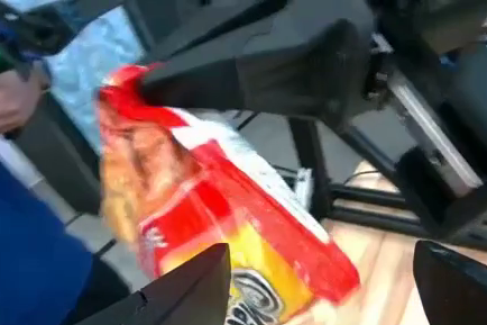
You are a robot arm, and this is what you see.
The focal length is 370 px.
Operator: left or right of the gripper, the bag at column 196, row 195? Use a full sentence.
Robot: Horizontally, the bag at column 196, row 195 is offset from the gripper to the left.
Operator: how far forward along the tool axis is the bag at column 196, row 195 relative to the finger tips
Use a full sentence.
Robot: The forward offset of the bag at column 196, row 195 from the gripper's fingertips along the gripper's axis is 1.1 centimetres.
